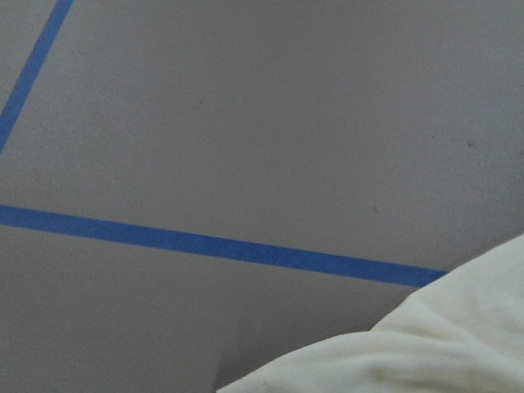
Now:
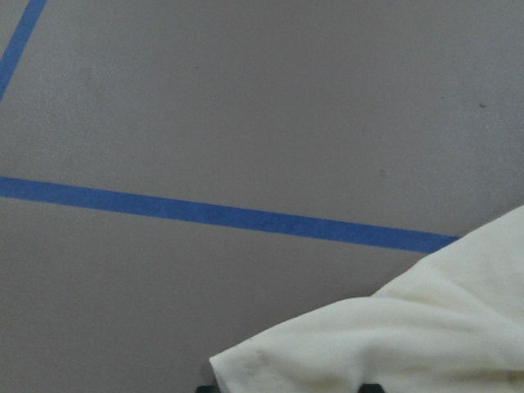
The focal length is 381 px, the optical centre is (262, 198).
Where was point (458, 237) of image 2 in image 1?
[445, 272]
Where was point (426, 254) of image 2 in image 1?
[415, 288]
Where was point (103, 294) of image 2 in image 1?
[107, 323]
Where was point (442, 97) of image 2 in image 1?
[432, 136]
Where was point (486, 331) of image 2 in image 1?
[470, 364]
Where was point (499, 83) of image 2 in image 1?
[486, 122]
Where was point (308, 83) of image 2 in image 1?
[305, 119]
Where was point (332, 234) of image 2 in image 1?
[326, 267]
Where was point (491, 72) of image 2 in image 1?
[479, 112]
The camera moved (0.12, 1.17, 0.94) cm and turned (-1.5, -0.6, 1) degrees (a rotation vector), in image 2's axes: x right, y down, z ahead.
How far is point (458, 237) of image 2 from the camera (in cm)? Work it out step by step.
In image 1: (445, 272)
Lens distortion: small
Corrected for the turn = (445, 272) rotated by (1.5, 0.6, -1) degrees = (450, 259)
Shift in y = 259 − 237 = 22 px
Pixels from centre = 259 − 198 = 61 px
Depth = (focal length × move down − pixels from centre × move ahead) / shift = (381 × 1.17 − 61 × 0.94) / 22 = (445.77 − 57.34) / 22 = 388.43 / 22 = 17.7 cm
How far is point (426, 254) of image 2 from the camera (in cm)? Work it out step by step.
In image 1: (415, 288)
Lens distortion: small
Corrected for the turn = (415, 288) rotated by (1.5, 0.6, -1) degrees = (420, 275)
Shift in y = 275 − 254 = 21 px
Pixels from centre = 275 − 198 = 77 px
Depth = (focal length × move down − pixels from centre × move ahead) / shift = (381 × 1.17 − 77 × 0.94) / 21 = (445.77 − 72.38) / 21 = 373.39 / 21 = 17.8 cm
